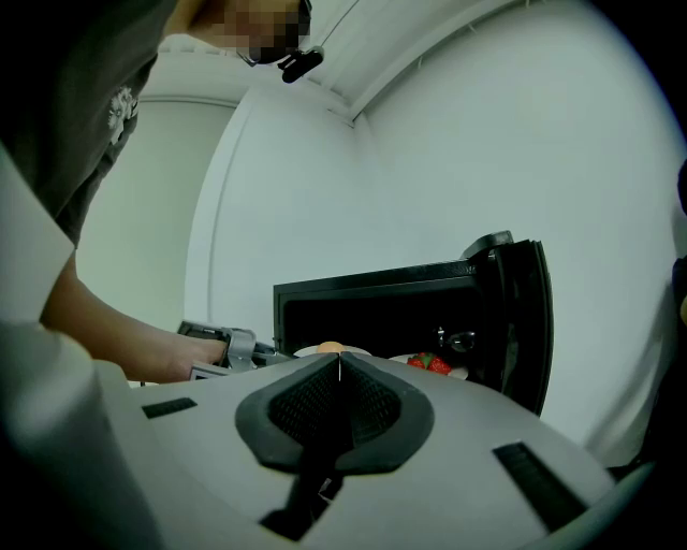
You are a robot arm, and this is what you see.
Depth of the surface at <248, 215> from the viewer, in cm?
67.0 centimeters
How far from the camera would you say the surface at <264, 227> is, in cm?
70.6 centimeters
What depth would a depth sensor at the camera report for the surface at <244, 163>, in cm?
67.8 centimeters
